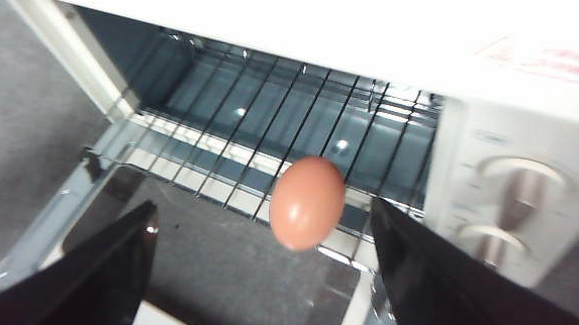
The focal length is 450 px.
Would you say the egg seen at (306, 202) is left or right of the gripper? right
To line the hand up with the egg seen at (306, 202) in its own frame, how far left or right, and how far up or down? 0.023m to the right, 0.071m down
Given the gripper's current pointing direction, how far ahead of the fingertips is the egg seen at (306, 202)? approximately 0.114m
